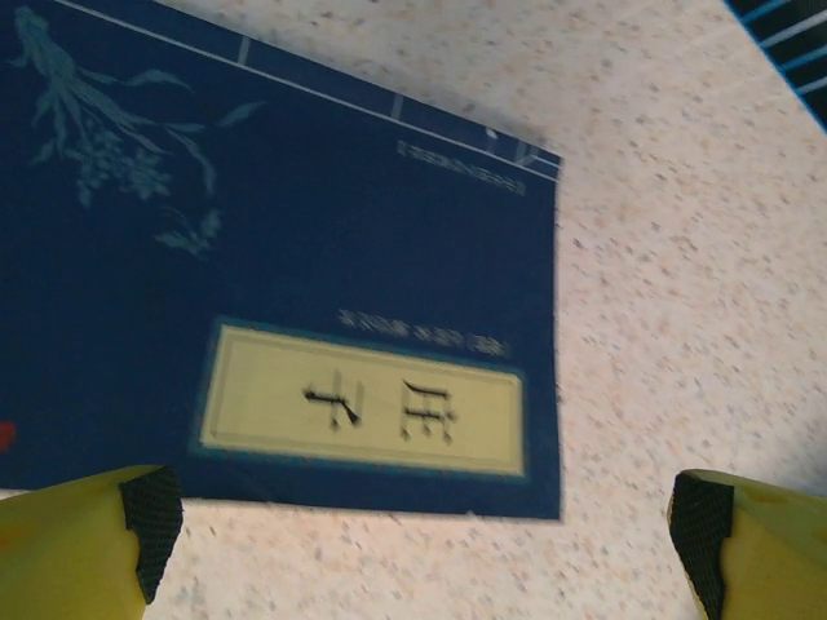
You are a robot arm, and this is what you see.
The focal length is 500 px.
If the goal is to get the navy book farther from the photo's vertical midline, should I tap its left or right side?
right
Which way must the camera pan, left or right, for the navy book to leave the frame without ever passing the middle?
right
